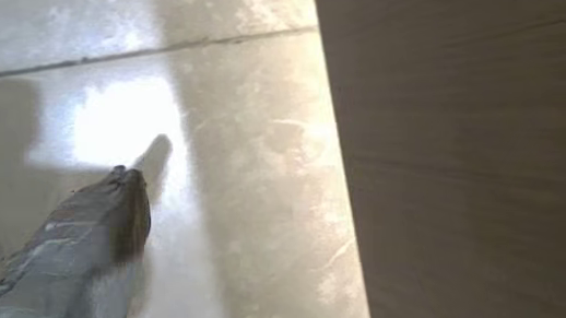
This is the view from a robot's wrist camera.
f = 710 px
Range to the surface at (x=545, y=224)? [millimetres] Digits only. 246
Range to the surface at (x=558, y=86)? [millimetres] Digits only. 225
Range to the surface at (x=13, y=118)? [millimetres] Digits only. 602
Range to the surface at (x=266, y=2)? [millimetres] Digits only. 653
